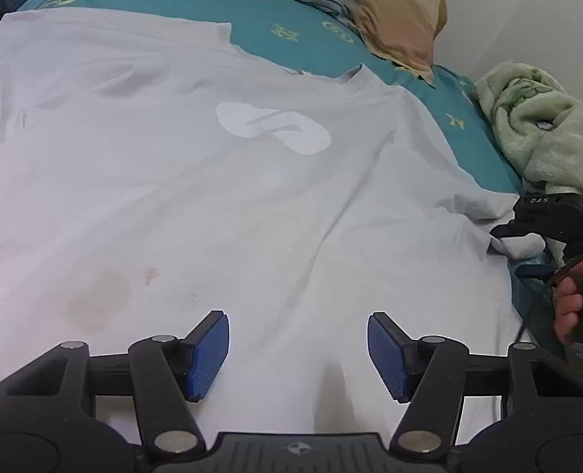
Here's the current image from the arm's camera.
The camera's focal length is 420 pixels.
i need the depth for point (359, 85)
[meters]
The camera is 0.479 metres from point (359, 85).
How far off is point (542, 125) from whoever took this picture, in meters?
Roughly 0.709 metres from the viewpoint.
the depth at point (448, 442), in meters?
About 0.061 metres.
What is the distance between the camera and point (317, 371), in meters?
I'd estimate 0.199 metres.
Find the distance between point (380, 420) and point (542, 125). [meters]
They're about 0.758 metres apart.
